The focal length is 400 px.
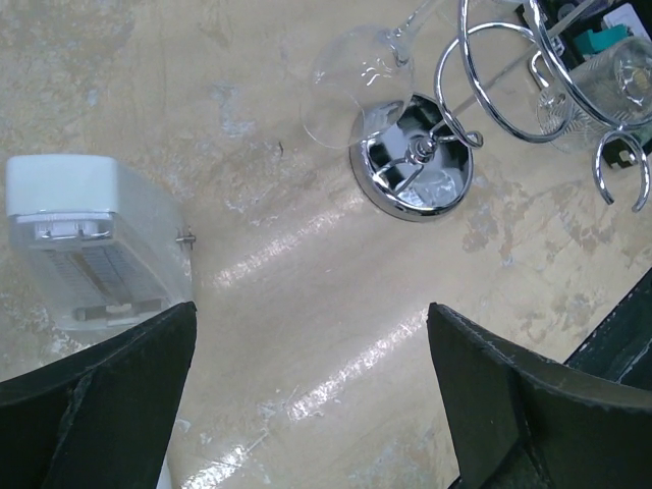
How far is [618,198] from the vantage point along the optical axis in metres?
0.554

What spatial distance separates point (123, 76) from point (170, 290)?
0.229 meters

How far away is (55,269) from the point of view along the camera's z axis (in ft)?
0.569

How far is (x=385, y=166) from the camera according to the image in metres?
0.412

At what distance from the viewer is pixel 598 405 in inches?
2.27

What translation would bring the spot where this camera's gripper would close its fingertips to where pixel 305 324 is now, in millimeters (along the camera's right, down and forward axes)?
(-18, 48, 229)

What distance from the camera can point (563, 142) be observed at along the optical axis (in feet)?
1.115

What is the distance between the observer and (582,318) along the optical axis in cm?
49.5

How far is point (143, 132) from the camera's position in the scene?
356 mm

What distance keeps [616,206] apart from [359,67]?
476 mm

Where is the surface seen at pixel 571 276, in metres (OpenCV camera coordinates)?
(0.303, 0.037, 0.499)

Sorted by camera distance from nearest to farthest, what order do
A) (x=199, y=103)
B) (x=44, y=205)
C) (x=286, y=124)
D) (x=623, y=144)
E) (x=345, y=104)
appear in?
(x=44, y=205)
(x=345, y=104)
(x=199, y=103)
(x=286, y=124)
(x=623, y=144)

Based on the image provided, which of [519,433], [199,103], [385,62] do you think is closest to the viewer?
[519,433]

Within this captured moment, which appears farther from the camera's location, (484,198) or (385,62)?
(484,198)

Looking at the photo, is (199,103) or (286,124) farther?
(286,124)

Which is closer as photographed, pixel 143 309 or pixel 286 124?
pixel 143 309

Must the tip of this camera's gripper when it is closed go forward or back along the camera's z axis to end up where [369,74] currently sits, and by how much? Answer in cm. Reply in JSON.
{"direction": "forward", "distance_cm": 12.3}

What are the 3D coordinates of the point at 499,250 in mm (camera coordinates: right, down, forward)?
(198, 3, 468)

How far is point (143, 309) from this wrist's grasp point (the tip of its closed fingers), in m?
0.167

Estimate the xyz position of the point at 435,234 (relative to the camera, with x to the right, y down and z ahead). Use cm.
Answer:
(11.4, -1.4, 44.2)

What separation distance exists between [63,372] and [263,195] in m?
0.310

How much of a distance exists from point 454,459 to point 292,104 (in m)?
0.403

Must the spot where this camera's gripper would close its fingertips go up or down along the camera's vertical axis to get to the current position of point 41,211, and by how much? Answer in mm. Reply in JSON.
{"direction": "up", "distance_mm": 38}

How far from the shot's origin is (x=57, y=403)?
0.237 feet

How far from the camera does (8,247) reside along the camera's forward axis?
1.009 ft

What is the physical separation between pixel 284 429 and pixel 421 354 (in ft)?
0.512

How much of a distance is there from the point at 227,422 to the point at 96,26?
37.3 centimetres
